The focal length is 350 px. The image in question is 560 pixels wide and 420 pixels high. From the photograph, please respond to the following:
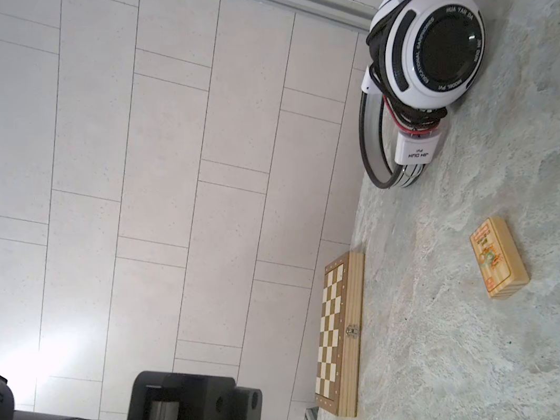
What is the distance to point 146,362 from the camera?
69.2 centimetres

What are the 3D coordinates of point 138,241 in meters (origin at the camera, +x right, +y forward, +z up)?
(-0.269, 0.686, -0.061)

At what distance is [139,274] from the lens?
2.254ft

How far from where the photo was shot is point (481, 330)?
289 millimetres

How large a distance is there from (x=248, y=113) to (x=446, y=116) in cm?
37.9

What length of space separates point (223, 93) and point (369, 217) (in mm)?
344

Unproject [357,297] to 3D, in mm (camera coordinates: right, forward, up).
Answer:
(124, 548, -134)

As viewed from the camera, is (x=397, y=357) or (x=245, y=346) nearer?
(x=397, y=357)

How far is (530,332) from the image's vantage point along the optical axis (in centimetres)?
24.2

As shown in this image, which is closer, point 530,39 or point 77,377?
point 530,39

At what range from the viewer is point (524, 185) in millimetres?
282

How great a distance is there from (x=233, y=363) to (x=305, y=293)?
7.91 inches

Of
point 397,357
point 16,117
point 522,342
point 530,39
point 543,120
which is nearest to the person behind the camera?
point 522,342

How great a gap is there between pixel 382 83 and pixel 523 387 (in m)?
0.31

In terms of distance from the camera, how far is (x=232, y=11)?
0.69 metres

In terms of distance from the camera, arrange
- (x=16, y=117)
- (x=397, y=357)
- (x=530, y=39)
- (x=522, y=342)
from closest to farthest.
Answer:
(x=522, y=342)
(x=530, y=39)
(x=397, y=357)
(x=16, y=117)

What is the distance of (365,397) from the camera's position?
473mm

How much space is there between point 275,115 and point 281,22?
150 mm

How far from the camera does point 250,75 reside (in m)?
0.70

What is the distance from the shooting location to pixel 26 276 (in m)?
0.67

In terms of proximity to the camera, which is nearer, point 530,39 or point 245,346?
point 530,39

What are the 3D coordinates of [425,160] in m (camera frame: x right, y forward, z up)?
(0.170, 0.418, 0.050)

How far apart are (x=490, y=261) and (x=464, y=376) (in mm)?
101
